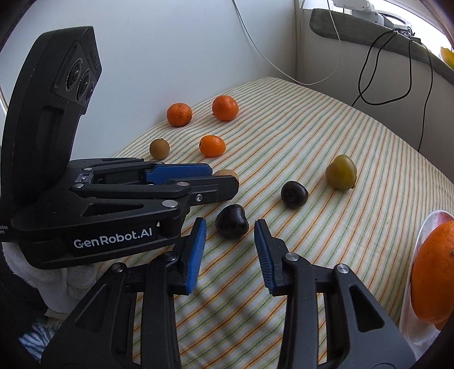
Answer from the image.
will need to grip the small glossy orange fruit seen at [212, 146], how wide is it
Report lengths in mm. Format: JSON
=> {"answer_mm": 29}
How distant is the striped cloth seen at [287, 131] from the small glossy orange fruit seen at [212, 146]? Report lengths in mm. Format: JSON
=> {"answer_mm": 102}
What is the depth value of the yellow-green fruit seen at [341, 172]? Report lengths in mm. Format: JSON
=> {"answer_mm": 134}
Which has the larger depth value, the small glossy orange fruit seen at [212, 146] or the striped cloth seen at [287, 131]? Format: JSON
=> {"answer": "striped cloth"}
